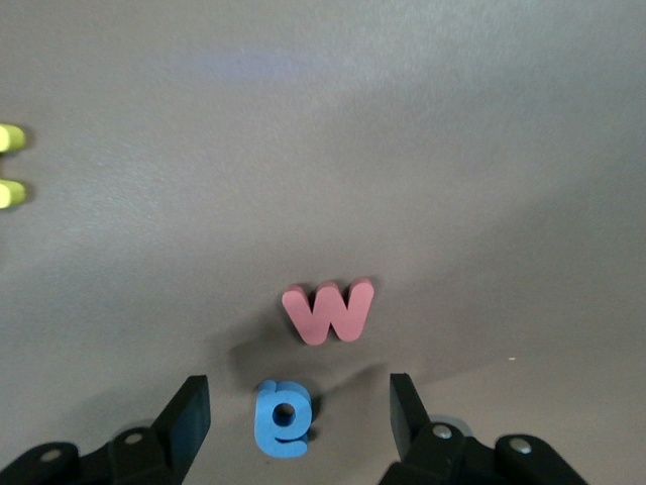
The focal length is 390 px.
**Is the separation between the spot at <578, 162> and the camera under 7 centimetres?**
No.

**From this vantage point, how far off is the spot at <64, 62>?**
13.5 centimetres.

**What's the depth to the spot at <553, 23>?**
13.9 centimetres.

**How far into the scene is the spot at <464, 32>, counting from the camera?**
13.9 centimetres.

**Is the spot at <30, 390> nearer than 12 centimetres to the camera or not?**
No.

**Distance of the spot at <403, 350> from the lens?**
16.3 centimetres.

